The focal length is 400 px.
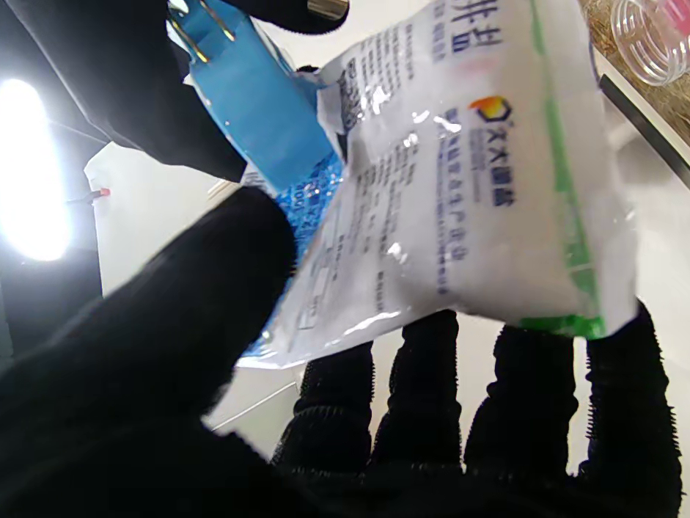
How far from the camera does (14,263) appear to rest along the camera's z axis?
7.125 ft

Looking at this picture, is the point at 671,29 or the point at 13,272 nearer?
the point at 671,29

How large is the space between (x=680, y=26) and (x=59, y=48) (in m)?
0.254

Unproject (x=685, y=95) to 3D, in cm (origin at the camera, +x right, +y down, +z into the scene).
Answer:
(36.1, -17.4, 38.4)

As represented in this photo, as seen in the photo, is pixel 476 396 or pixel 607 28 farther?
pixel 476 396

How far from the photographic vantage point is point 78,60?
16.6 cm

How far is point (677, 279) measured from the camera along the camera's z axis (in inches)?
18.94

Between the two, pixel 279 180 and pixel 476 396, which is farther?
pixel 476 396

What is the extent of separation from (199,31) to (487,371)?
559 mm

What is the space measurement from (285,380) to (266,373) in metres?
0.046

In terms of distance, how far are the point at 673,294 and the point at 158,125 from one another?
0.603 meters

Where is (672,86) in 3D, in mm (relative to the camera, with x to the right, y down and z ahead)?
(357, -189, 398)

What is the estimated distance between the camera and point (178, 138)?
186 mm

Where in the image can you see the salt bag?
(463, 179)

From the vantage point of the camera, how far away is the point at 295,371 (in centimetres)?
74.0

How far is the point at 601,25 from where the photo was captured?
46.0 cm

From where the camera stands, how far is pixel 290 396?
2.393 feet

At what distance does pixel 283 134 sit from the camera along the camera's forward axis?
0.441ft
